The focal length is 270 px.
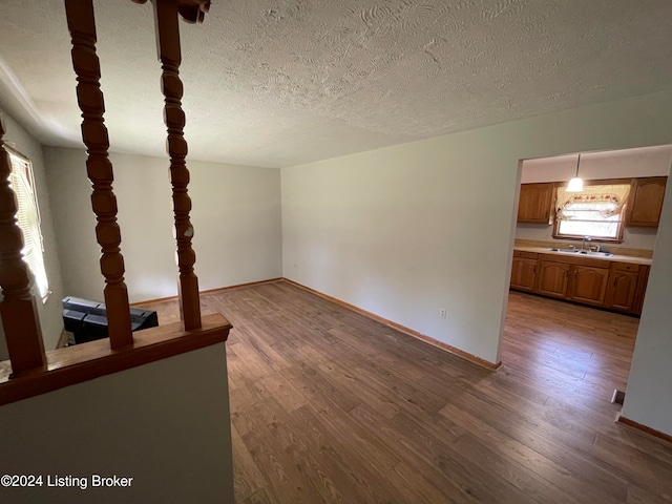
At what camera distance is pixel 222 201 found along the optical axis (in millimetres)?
4836

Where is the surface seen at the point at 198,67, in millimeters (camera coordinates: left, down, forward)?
(758, -1019, 1493)

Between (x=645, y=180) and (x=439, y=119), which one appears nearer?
(x=439, y=119)

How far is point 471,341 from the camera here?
2801 millimetres

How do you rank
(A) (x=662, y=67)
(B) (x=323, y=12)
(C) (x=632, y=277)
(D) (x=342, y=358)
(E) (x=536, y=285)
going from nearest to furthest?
1. (B) (x=323, y=12)
2. (A) (x=662, y=67)
3. (D) (x=342, y=358)
4. (C) (x=632, y=277)
5. (E) (x=536, y=285)

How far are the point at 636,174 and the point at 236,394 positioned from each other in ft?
20.2

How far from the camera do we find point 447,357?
113 inches

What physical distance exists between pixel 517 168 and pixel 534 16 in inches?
59.5

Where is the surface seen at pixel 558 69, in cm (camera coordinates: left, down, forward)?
(-121, -99, 147)

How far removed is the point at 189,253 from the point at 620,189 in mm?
6165

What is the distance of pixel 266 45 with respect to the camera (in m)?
1.30

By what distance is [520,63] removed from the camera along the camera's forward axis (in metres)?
1.41

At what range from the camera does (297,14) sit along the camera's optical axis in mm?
1091

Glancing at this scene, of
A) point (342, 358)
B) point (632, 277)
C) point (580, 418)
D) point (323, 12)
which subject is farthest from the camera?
point (632, 277)

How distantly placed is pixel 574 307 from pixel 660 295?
3.06 meters

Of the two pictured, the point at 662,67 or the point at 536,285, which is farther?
the point at 536,285

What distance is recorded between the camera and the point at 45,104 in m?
2.03

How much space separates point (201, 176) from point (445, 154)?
384 cm

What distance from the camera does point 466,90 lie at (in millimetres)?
1745

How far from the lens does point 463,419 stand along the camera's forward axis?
2027 millimetres

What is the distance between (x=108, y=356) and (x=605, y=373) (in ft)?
12.5

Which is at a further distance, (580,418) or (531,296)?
(531,296)

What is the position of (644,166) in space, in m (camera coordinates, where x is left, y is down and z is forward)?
(-4.58, -1.27, 4.02)
